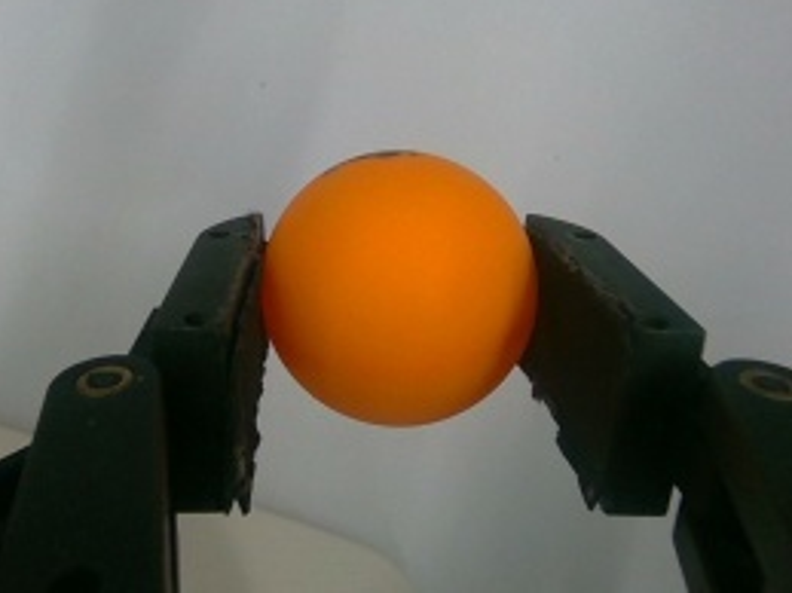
Is the orange ball more than 8 centimeters wide, edge to edge?
Answer: no
What depth would a depth sensor at the camera report for the orange ball in centimeters?
Answer: 7.7 centimeters
